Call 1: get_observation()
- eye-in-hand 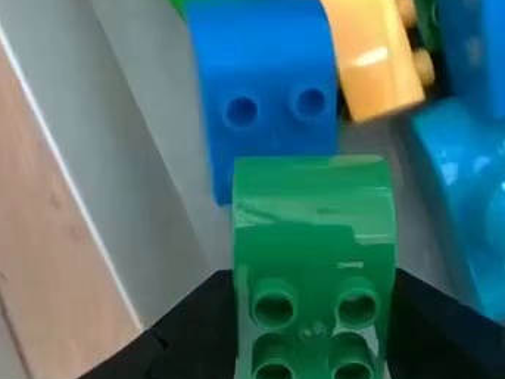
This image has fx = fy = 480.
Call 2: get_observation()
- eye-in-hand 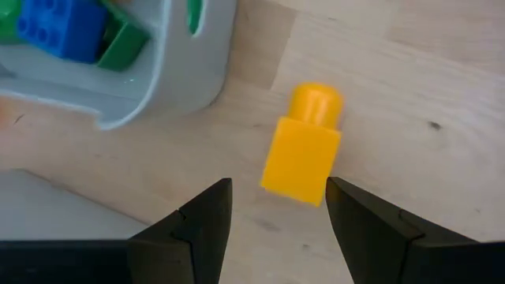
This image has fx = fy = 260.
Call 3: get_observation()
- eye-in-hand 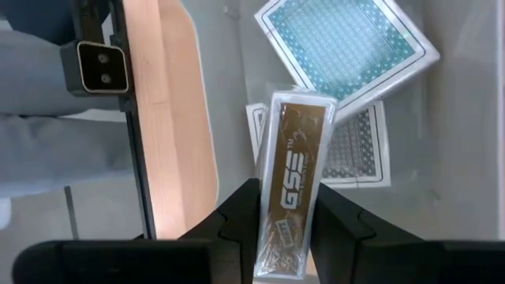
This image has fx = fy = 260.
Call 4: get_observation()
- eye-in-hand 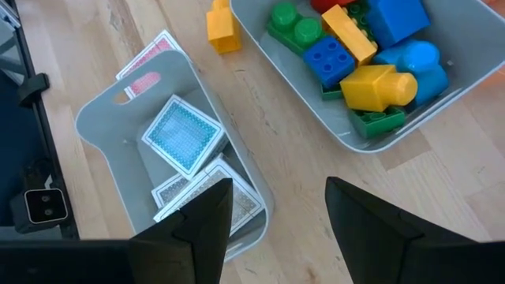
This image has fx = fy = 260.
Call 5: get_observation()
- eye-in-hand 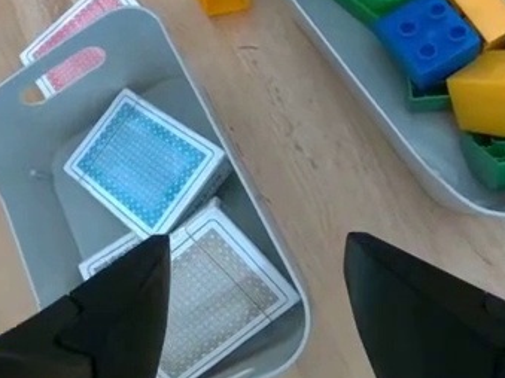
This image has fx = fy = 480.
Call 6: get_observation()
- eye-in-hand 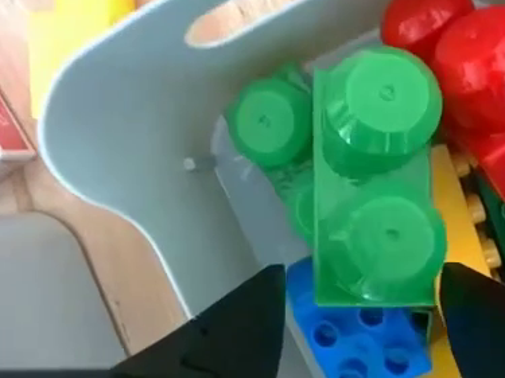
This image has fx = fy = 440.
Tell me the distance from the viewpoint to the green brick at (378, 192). Approximately 91 mm.
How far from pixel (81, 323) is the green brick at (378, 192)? Approximately 149 mm.
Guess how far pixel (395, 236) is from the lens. Approximately 88 mm.
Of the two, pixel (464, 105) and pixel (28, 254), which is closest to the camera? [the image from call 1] Pixel (464, 105).
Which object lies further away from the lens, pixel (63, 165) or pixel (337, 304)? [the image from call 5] Pixel (63, 165).
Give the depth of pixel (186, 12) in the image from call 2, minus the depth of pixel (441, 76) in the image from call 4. -121 mm.
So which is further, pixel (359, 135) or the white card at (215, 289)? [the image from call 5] Pixel (359, 135).
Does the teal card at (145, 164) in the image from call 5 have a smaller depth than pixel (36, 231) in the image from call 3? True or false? True.
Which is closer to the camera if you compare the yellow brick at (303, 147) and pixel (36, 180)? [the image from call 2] The yellow brick at (303, 147).
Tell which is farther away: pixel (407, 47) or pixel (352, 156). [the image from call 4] Pixel (352, 156).
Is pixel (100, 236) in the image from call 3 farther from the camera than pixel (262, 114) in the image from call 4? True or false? True.
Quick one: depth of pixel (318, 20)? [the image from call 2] Approximately 147 mm.
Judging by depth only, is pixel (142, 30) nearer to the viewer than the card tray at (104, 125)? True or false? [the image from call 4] False.
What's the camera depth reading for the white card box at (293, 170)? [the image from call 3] Approximately 82 mm.
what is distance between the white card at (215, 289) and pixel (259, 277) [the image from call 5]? Approximately 23 mm.
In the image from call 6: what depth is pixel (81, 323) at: Approximately 190 mm.
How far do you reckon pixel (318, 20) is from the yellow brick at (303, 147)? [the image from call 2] Approximately 78 mm.
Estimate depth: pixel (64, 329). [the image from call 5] Approximately 62 mm.
